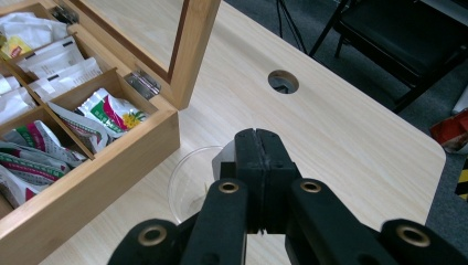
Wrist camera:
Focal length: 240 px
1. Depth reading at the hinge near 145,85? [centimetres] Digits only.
23.4
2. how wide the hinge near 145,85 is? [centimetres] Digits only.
1.9
